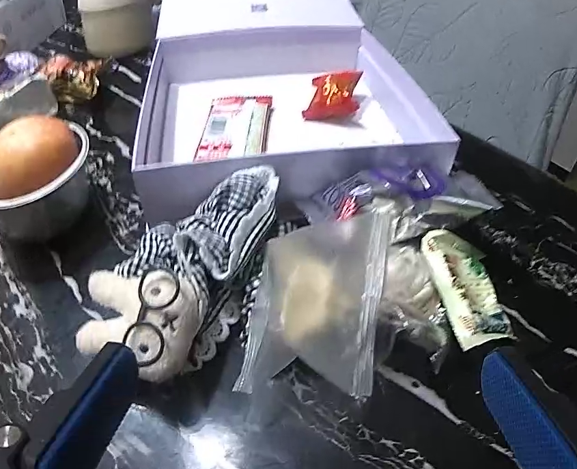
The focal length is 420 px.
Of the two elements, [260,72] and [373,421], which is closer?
[373,421]

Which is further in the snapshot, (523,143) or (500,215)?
(523,143)

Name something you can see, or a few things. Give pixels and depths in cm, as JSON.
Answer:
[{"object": "plush", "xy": [164, 309], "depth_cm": 17.8}, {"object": "zip bag", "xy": [321, 302], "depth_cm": 18.7}, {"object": "open box", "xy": [287, 166], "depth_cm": 26.1}]

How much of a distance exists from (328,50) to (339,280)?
328 mm

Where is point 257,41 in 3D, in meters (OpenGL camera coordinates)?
(-0.034, 0.202, -0.408)

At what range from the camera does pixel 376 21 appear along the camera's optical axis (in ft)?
2.015

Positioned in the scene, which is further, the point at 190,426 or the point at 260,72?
the point at 260,72

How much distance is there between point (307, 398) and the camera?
0.210m

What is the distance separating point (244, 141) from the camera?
13.19 inches

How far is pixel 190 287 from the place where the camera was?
192 mm

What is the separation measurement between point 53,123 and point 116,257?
0.346 ft

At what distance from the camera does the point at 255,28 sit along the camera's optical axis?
15.70 inches

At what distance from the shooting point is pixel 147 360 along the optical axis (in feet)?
0.562

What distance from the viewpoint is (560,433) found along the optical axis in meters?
0.065

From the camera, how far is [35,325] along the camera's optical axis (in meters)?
0.229

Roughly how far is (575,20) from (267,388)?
1.992 ft

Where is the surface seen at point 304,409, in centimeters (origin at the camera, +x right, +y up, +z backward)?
(0.8, -9.2, -20.5)

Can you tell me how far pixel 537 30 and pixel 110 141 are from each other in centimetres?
58.0
